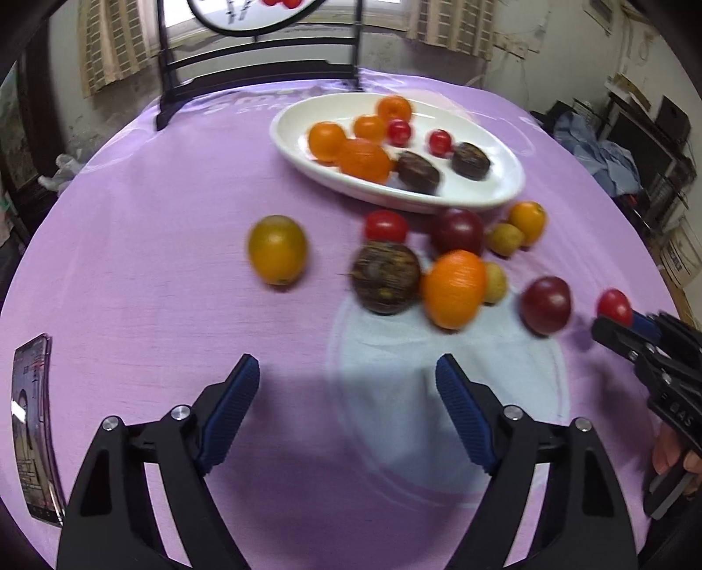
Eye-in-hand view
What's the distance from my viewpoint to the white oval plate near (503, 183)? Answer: The white oval plate near (503, 183) sits about 0.219 m away.
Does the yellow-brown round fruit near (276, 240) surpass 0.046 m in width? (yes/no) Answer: No
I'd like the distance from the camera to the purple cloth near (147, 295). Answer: That's 0.148 m.
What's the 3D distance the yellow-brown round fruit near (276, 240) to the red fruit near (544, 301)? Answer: Close to 0.163 m.
